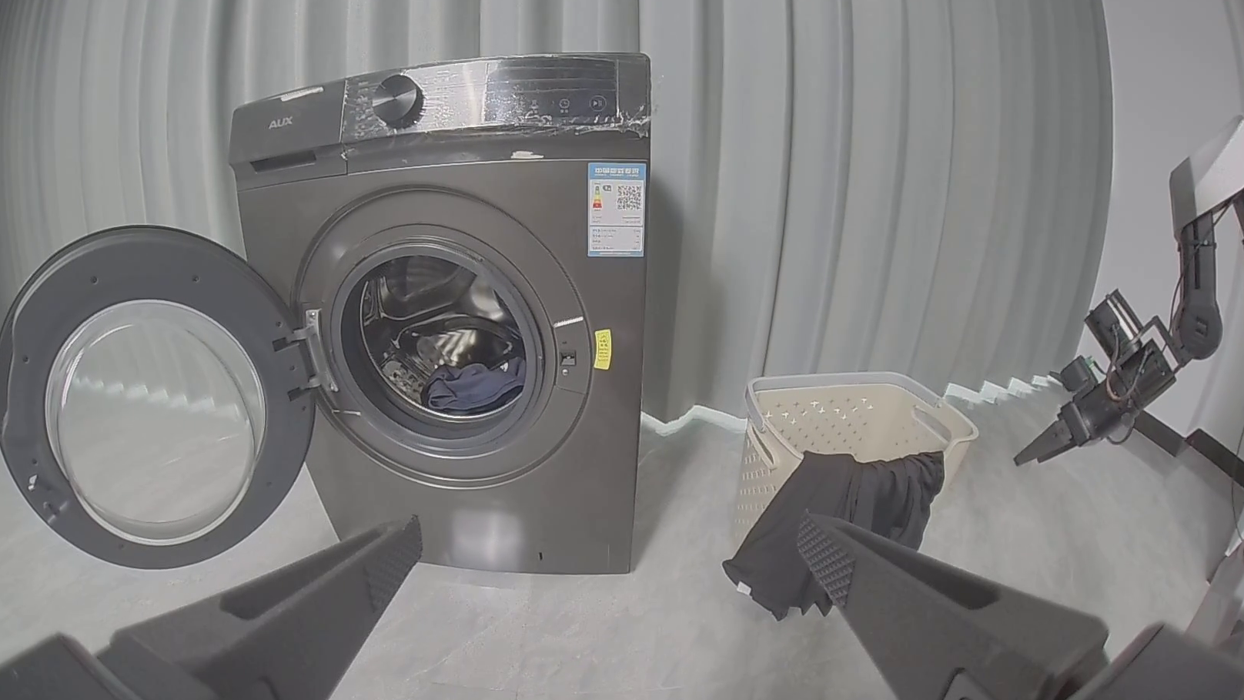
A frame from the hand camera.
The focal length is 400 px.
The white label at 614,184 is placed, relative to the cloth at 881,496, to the left in this shot.
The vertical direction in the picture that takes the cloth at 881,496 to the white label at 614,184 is up.
